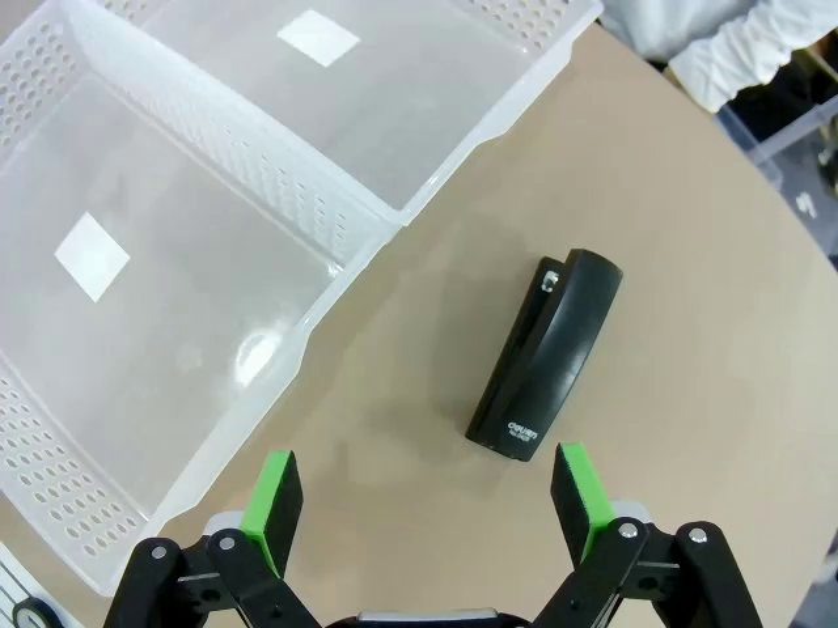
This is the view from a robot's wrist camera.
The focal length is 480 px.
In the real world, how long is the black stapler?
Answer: approximately 112 mm
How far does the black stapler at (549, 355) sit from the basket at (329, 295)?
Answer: approximately 110 mm
